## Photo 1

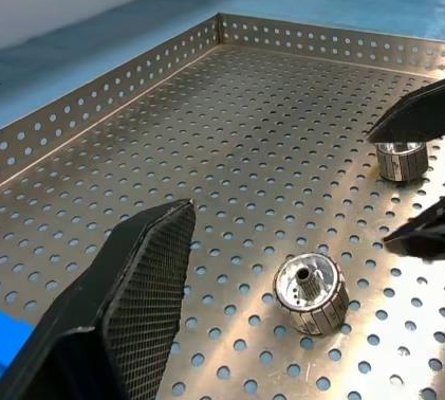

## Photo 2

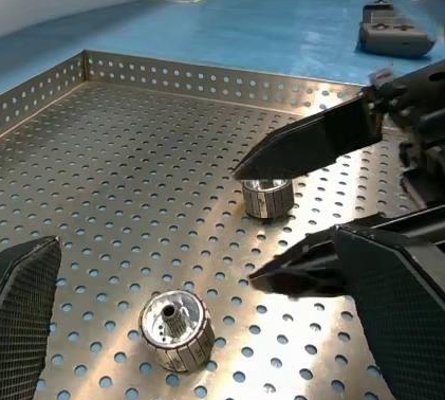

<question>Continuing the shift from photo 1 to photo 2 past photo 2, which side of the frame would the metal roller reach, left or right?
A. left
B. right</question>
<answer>A</answer>
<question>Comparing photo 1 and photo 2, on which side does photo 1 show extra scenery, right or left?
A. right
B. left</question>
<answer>B</answer>
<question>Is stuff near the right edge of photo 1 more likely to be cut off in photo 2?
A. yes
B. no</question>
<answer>B</answer>
